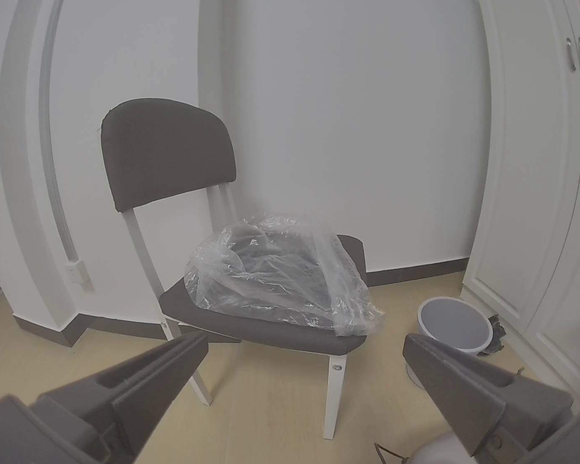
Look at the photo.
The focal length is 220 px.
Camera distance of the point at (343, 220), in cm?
91.5 cm
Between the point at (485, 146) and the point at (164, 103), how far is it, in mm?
1334 mm
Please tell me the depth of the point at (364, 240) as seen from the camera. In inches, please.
37.4 in
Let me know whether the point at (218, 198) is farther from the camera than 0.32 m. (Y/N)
Y
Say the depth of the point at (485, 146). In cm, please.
79.8 cm
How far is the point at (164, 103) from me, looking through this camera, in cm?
34.4 cm
